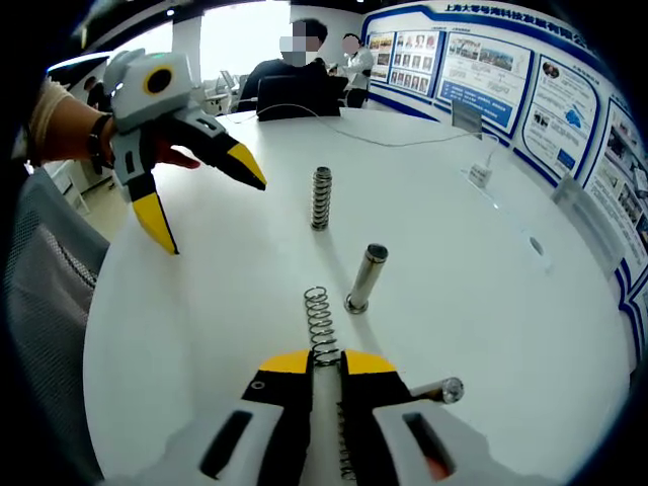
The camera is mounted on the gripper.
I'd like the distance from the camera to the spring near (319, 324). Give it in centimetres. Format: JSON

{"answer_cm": 13.4}

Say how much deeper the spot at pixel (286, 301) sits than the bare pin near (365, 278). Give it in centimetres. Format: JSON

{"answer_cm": 2.9}

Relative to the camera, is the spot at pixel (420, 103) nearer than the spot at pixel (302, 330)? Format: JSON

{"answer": false}

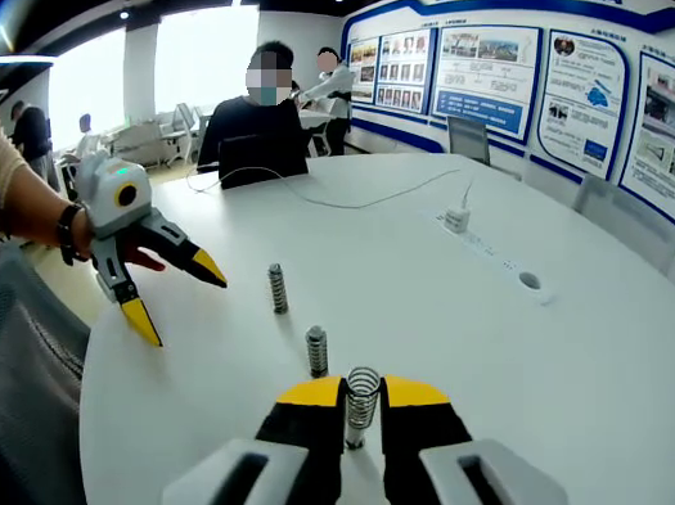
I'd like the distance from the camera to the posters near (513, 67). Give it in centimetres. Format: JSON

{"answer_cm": 145.0}

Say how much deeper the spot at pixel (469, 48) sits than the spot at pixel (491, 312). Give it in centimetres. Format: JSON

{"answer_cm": 146.1}

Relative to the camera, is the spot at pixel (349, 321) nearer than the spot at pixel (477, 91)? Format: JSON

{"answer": true}

